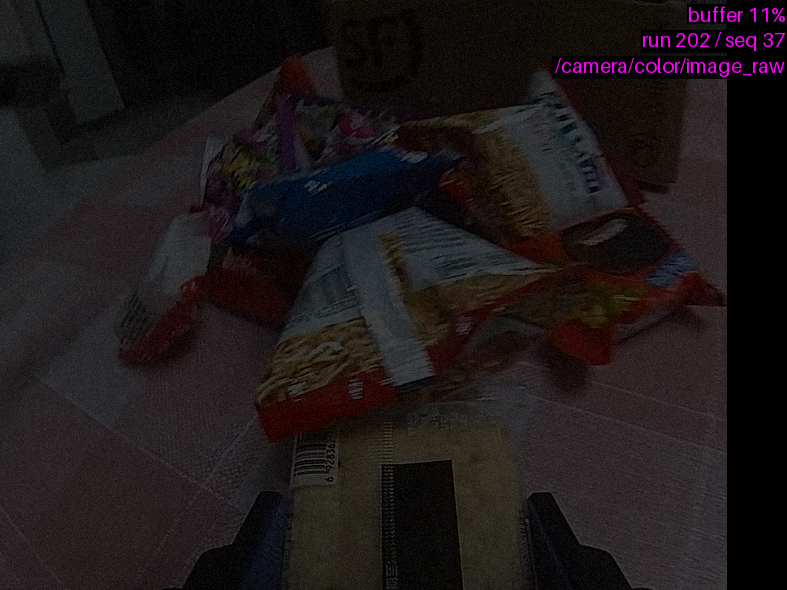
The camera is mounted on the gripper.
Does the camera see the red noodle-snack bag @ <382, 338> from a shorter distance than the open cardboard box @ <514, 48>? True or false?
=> true
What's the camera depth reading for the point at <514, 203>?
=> roughly 21.8 centimeters
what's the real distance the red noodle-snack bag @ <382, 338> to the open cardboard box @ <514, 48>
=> roughly 22.3 centimeters
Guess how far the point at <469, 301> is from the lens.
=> roughly 12.2 centimeters
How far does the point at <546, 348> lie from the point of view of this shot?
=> roughly 19.3 centimeters
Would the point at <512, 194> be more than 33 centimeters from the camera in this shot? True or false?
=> false
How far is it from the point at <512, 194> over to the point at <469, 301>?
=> roughly 11.5 centimeters
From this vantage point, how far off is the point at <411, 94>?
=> roughly 31.4 centimeters
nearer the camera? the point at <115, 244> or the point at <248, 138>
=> the point at <248, 138>
